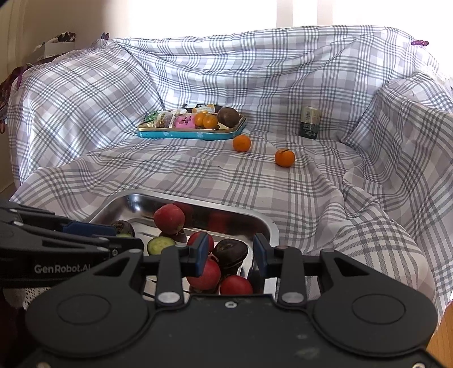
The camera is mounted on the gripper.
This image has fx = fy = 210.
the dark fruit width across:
37mm
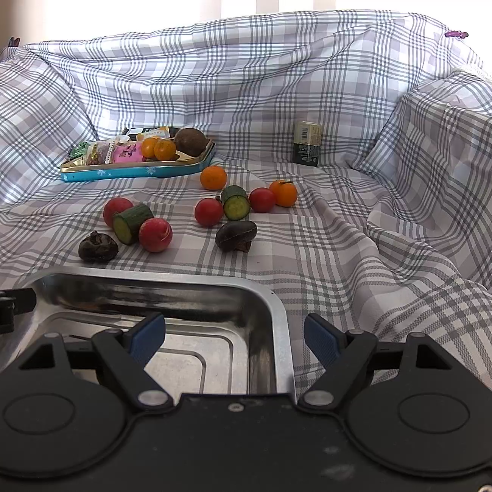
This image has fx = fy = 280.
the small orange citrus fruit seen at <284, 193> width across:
33mm
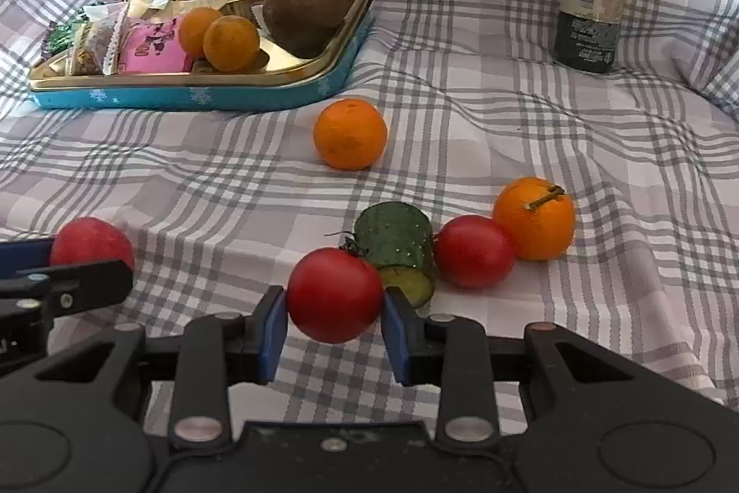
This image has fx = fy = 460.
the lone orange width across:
42mm
